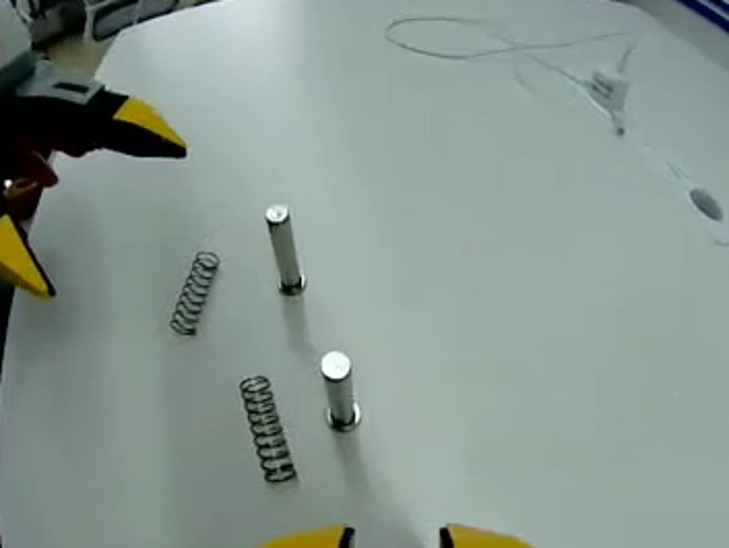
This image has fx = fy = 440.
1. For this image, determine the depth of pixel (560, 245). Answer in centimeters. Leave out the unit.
27.7
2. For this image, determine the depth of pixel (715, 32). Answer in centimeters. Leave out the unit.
135.7
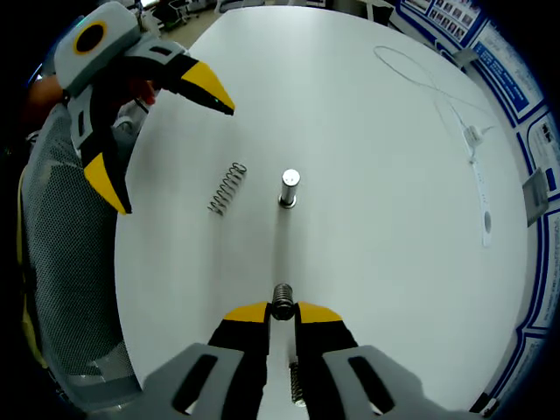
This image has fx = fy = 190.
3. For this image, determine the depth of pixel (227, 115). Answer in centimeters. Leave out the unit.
19.4
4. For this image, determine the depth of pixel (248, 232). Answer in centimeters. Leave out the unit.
17.0
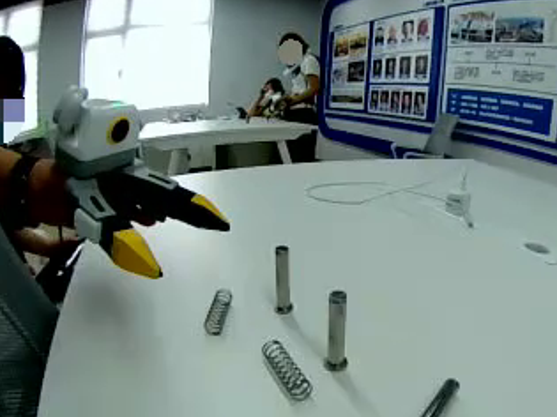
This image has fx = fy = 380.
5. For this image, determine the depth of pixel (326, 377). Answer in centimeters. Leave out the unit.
23.6
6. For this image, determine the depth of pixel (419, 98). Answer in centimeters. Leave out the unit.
303.8
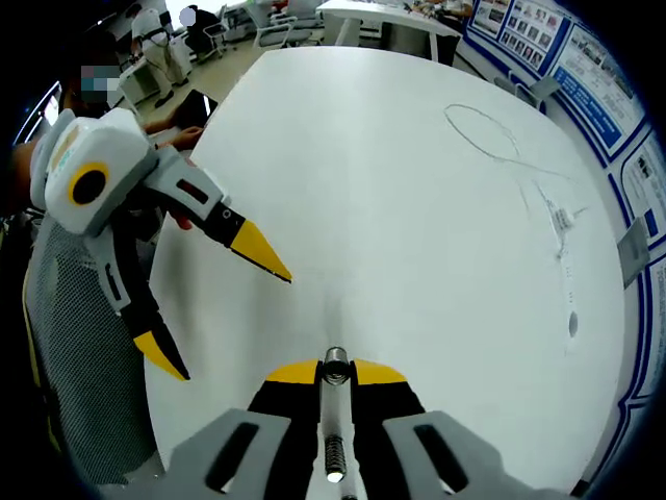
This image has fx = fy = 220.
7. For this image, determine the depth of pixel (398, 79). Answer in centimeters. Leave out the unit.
32.0
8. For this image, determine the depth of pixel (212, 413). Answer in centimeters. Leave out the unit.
14.8
